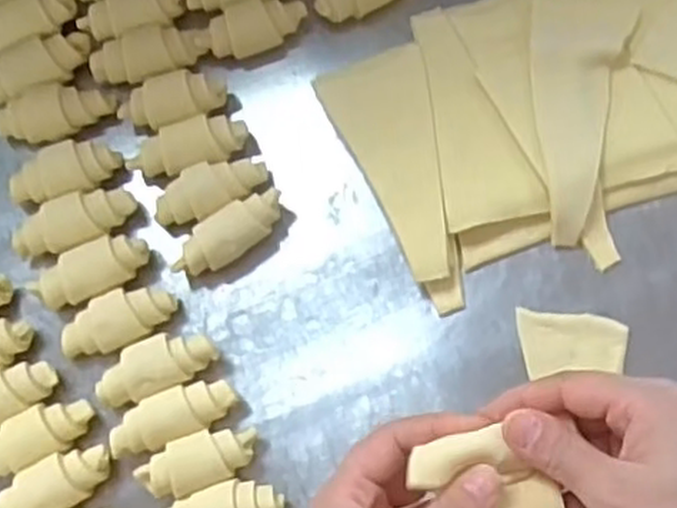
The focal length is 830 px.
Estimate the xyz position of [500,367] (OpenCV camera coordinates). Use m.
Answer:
(0.107, 0.075, 0.540)

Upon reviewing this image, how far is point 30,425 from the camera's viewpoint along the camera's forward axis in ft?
1.806

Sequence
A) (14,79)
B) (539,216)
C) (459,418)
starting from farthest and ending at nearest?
1. (14,79)
2. (539,216)
3. (459,418)

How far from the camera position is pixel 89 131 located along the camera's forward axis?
625 millimetres

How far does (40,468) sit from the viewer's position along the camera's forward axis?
544 millimetres

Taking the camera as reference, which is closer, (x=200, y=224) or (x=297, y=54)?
(x=200, y=224)

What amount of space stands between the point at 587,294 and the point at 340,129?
20.5cm

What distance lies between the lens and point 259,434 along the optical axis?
1.803ft

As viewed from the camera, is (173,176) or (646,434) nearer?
(646,434)

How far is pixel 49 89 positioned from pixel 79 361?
0.621 feet

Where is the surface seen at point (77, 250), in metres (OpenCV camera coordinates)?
(-0.171, -0.002, 0.572)

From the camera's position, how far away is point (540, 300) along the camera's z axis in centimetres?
55.3

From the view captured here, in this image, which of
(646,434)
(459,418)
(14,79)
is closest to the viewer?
(646,434)

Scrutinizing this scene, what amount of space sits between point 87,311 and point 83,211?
2.82 inches

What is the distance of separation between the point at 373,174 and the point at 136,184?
17.0cm

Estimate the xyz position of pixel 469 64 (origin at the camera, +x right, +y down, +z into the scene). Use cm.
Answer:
(9.1, -13.1, 57.7)

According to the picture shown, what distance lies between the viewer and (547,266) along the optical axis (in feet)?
1.835

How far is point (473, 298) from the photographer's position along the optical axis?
559 mm

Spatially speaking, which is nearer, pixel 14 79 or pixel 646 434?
pixel 646 434

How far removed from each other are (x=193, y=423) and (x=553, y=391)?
274 millimetres

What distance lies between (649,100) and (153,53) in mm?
348

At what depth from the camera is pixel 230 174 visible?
1.909 feet

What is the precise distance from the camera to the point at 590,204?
0.550 metres
